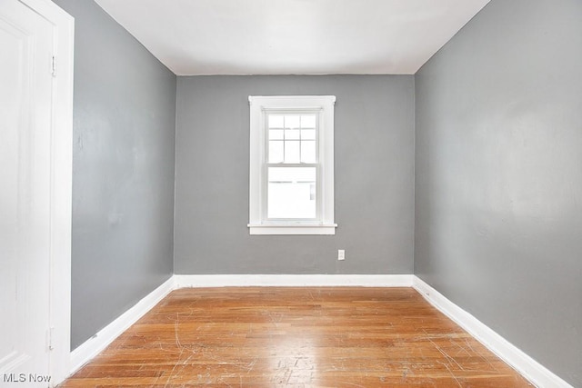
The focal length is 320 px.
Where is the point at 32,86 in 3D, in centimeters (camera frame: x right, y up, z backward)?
(-138, 57, -173)

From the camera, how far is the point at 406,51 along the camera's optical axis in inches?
126

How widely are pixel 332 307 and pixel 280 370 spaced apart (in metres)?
1.17

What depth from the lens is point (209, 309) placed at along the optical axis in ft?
10.1

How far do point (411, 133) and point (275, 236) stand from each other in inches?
80.2

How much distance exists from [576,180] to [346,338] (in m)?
1.77

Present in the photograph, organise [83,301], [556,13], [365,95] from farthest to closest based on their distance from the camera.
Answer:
1. [365,95]
2. [83,301]
3. [556,13]

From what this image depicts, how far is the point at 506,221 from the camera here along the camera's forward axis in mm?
2182

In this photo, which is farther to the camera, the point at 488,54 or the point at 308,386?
the point at 488,54

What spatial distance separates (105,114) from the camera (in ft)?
7.97

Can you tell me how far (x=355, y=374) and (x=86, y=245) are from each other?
1.95 m

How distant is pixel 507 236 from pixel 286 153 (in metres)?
2.41

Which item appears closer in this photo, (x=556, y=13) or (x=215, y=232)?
(x=556, y=13)

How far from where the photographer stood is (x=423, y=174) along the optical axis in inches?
141

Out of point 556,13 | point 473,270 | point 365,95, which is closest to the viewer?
point 556,13

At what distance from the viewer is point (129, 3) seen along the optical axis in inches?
92.4

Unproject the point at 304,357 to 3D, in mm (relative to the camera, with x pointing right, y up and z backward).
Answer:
(90, -1113, -2201)

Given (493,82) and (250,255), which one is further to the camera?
(250,255)

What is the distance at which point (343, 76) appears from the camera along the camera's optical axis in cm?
382

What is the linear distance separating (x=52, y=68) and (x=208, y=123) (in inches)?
80.2

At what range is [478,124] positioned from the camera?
251 cm

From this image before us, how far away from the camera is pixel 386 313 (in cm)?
301

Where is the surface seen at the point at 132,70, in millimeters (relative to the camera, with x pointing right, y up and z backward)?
(-1384, 1079, -2824)
